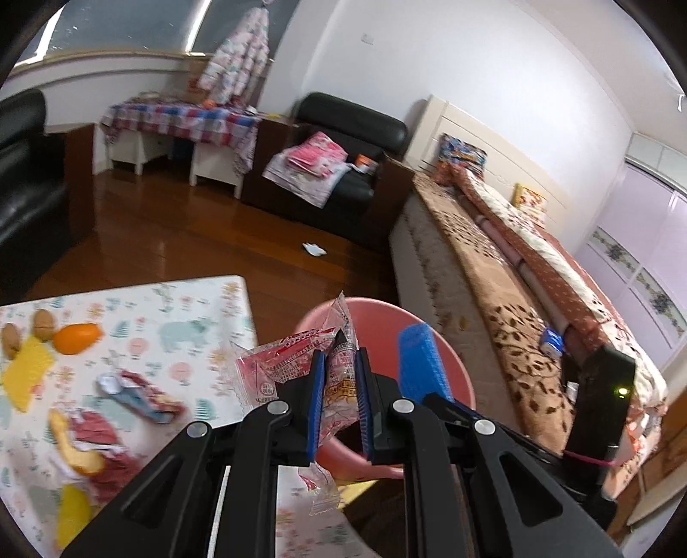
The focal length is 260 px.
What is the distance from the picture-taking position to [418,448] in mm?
56

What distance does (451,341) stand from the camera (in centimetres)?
65.5

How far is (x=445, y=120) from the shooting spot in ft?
4.948

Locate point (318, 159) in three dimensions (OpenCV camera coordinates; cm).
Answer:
(-12.0, -67.9, 124.6)

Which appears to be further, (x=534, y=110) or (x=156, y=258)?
(x=534, y=110)

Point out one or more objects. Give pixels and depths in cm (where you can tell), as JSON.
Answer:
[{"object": "bed", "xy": [493, 300], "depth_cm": 55.2}, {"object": "animal-print cloth", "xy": [193, 309], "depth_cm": 26.1}, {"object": "blue foam net", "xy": [423, 360]}, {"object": "pink bin", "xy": [454, 369], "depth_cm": 30.6}]

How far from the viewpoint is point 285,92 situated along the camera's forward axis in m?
1.500

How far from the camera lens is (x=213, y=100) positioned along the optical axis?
3.921ft

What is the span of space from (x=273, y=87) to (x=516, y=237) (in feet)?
6.071

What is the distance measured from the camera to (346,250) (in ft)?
4.716

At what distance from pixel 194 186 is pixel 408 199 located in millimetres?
1344

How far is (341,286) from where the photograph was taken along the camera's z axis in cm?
118.7

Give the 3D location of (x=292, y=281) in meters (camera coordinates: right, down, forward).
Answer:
(-0.209, -0.042, 1.108)

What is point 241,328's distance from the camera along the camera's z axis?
0.882 ft

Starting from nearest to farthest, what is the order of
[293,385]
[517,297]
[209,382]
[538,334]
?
[293,385] → [209,382] → [538,334] → [517,297]

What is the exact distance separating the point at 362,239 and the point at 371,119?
0.890m

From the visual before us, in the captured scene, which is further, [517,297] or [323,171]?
[323,171]

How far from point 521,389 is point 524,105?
230.3 cm
